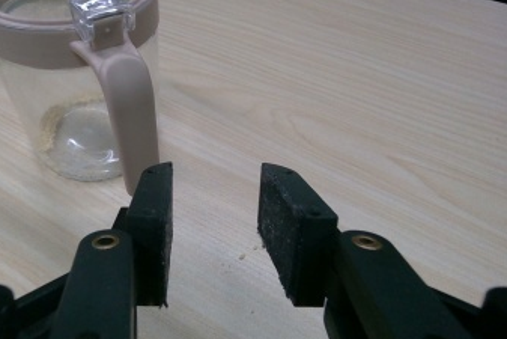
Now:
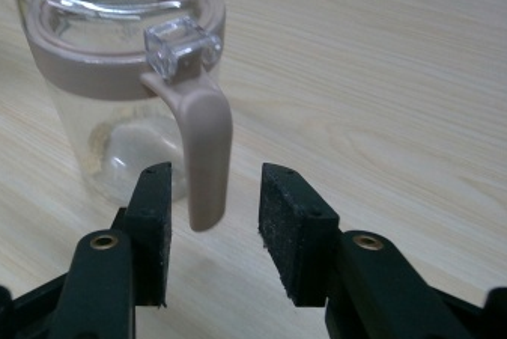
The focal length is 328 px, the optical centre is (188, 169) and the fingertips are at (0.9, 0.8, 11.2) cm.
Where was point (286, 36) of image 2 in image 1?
[241, 31]
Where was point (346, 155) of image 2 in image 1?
[287, 136]
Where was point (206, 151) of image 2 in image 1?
[129, 111]
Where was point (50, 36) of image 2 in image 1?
out of view
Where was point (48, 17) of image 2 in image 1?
out of view
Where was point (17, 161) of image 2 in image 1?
out of view
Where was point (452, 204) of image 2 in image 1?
[378, 179]
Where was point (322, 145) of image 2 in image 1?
[265, 127]
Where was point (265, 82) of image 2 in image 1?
[218, 71]
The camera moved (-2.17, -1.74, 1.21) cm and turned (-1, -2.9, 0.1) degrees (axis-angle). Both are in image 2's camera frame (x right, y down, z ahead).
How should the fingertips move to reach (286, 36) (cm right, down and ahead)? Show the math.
In image 1: (241, 31)
Lens distortion: small
With the camera's turn undone = (241, 31) rotated by (1, 2.9, -0.1) degrees = (258, 23)
Shift in x = 258 - 286 = -28 px
Pixels from centre = 258 - 188 = 70 px
Depth = (focal length * move right - pixels from centre * move ahead) / shift = (328 * (-2.17) - 70 * 1.21) / (-28) = (-711.76 - 84.7) / (-28) = -796.46 / (-28) = 28.4 cm
Right of the camera = (x - centre x) * depth / focal length = (286 - 188) * 28.4 / 328 = 8.5 cm
Down from the camera = (y - centre y) * depth / focal length = (36 - 169) * 28.4 / 328 = -11.5 cm
From the fingertips = (right, down, depth) - fingertips = (8.5, -11.5, 28.4) - (0.9, 0.8, 11.2) = (7.6, -12.3, 17.2) cm
Between the fingers? no
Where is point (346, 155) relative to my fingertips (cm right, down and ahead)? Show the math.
In image 1: (287, 136)
Lens distortion: small
With the camera's turn undone = (287, 136) rotated by (1, 2.9, -0.1) degrees = (306, 129)
Shift in x = 306 - 346 = -40 px
Pixels from centre = 306 - 188 = 118 px
Depth = (focal length * move right - pixels from centre * move ahead) / shift = (328 * (-2.17) - 118 * 1.21) / (-40) = (-711.76 - 142.78) / (-40) = -854.54 / (-40) = 21.4 cm
Right of the camera = (x - centre x) * depth / focal length = (346 - 188) * 21.4 / 328 = 10.3 cm
Down from the camera = (y - centre y) * depth / focal length = (155 - 169) * 21.4 / 328 = -0.9 cm
From the fingertips = (right, down, depth) - fingertips = (10.3, -0.9, 21.4) - (0.9, 0.8, 11.2) = (9.4, -1.7, 10.2) cm
Between the fingers? no
